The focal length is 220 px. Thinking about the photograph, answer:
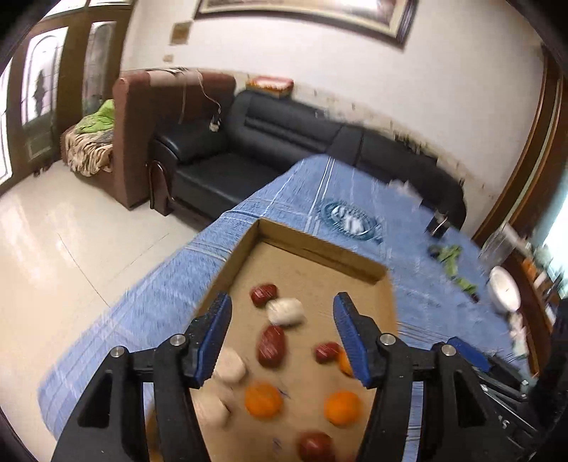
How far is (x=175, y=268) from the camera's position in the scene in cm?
22.9

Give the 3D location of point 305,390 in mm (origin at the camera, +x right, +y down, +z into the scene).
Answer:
(21, 144, 171)

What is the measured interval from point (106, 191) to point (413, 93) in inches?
93.27

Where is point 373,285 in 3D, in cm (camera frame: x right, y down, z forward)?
(13.8, 7.1, 30.6)

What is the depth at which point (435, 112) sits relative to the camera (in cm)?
105.1

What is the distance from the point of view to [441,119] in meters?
1.054

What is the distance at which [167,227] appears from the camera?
1276 millimetres

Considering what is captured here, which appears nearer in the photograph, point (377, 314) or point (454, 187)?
point (377, 314)

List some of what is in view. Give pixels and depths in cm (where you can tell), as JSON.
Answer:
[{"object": "black sofa", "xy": [270, 142], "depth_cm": 131.7}, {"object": "shallow cardboard tray", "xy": [320, 245], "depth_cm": 29.5}, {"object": "tiled floor", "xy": [71, 242]}]

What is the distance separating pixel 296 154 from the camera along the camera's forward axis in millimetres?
1288

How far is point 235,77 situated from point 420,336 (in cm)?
201.7

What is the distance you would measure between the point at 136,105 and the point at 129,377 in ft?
4.399

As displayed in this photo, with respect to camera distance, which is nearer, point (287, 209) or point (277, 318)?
point (277, 318)

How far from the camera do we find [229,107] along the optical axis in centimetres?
137.0

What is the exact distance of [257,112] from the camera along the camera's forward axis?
1.315m

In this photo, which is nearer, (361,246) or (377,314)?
(377,314)

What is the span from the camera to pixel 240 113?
1343mm

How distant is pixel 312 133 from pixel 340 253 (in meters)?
1.188
